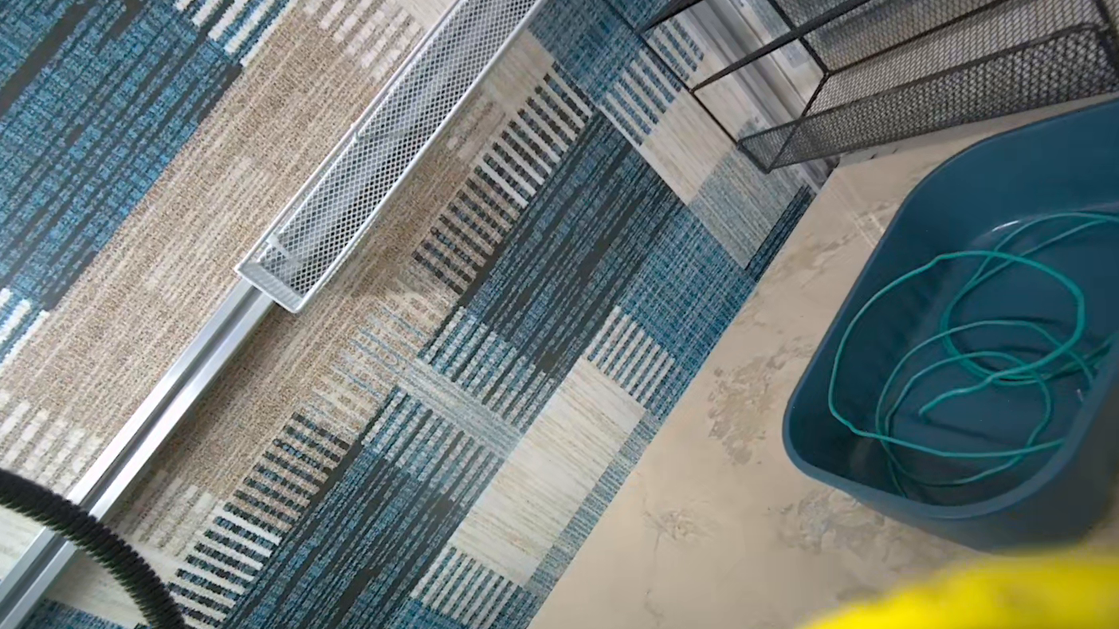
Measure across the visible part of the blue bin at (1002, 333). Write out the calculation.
Physical span ~ 24.7 cm
Edges: (915, 526), (1109, 101)
Span in pixels = sqrt((1109 - 915)**2 + (526 - 101)**2) = 467 px
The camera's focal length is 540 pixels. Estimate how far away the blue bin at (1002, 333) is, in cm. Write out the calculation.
Distance from the camera = focal length * physical span / span in pixels = 540 * 24.7 / 467 = 28.6 cm
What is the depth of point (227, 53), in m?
0.468
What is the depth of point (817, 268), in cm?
53.9
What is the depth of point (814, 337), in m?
0.484
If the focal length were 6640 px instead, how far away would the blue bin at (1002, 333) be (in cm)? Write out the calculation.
Distance from the camera = focal length * physical span / span in pixels = 6640 * 24.7 / 467 = 351.2 cm
